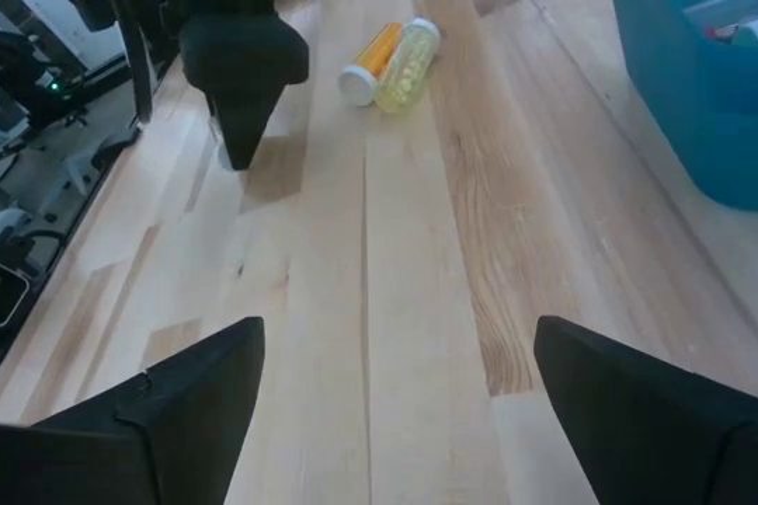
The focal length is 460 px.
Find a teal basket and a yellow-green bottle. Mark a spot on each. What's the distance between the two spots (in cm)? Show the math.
Teal basket: at (723, 91), depth ≈ 11.8 cm
Yellow-green bottle: at (420, 39), depth ≈ 28.9 cm
Gap in the image plane ≈ 10.9 cm
Depth gap = 28.9 − 11.8 = 17.1 cm
Straight-line distance = √(gap in the image plane² + depth gap²) = √(10.9² + 17.1²) = 20.3 cm
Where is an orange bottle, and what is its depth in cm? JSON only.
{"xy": [358, 79], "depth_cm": 28.9}
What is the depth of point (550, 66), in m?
0.24
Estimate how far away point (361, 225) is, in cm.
23.3
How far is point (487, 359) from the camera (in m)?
0.16
